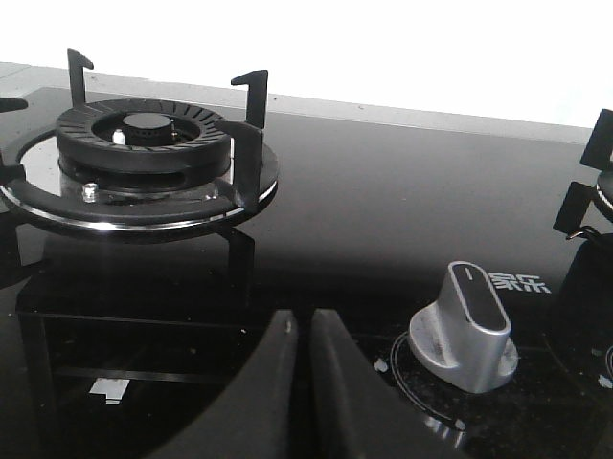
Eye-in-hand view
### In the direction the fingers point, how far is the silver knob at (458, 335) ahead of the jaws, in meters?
0.049 meters

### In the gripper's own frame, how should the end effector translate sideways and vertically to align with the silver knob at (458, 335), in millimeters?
Right by 57 millimeters; down by 33 millimeters

